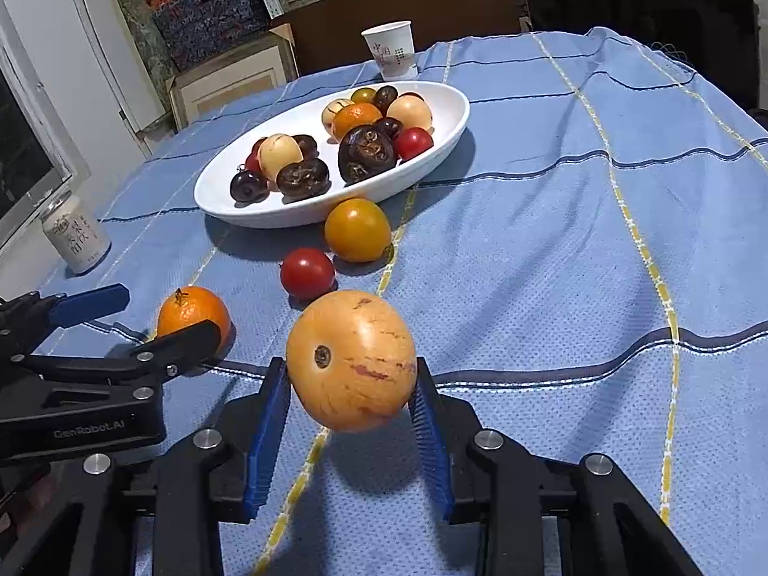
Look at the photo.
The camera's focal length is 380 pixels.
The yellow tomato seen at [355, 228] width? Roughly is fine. 4cm.
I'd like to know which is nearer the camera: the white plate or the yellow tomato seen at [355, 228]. The yellow tomato.
